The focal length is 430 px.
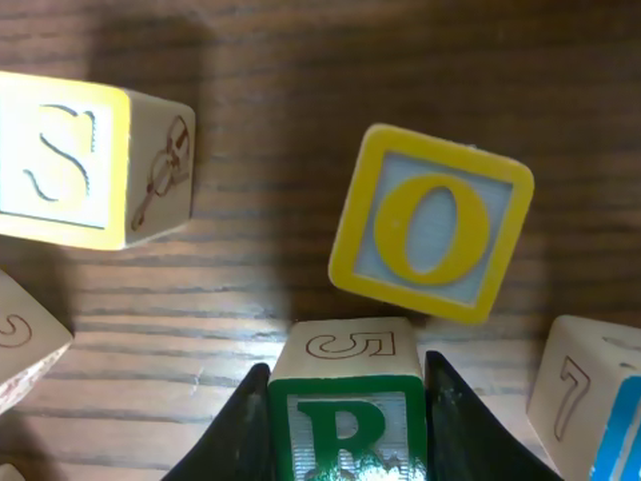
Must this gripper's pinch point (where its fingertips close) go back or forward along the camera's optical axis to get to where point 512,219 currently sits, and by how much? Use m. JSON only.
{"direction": "back", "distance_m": 0.023}

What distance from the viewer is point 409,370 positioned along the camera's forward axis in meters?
0.078

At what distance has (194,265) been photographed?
0.372 feet

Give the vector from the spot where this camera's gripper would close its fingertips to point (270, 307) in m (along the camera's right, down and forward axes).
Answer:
(-0.016, -0.017, 0.018)

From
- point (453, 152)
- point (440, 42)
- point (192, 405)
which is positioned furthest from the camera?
point (192, 405)

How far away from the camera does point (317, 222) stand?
107mm

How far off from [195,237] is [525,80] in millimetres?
87

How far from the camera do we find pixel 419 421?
0.253 feet

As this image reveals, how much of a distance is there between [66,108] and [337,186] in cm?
5.7

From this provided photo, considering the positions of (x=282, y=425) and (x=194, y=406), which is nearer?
(x=282, y=425)

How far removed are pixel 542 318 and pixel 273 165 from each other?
0.251 ft

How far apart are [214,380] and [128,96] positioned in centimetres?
7.6

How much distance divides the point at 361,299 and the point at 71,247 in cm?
7.8

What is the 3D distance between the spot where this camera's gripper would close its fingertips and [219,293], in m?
0.041

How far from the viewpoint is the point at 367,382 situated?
7.7 centimetres

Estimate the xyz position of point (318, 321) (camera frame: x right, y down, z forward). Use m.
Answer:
(0.000, 0.020, 0.110)

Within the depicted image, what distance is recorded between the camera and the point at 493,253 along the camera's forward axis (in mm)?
74

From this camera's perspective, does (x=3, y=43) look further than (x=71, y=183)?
Yes

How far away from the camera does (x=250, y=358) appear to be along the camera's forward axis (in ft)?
0.381

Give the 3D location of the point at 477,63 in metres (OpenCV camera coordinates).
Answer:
(0.036, -0.040, 0.096)

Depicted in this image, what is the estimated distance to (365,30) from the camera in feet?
0.322

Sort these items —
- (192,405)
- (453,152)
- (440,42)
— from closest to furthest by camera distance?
(453,152), (440,42), (192,405)

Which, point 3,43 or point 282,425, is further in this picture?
point 3,43

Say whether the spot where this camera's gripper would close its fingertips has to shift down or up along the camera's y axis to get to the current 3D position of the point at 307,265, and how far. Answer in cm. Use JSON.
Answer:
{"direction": "up", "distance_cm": 2.8}

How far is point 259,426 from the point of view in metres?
0.076

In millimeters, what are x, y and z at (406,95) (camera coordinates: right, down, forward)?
(20, -34, 99)

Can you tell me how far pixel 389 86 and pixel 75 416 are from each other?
125mm
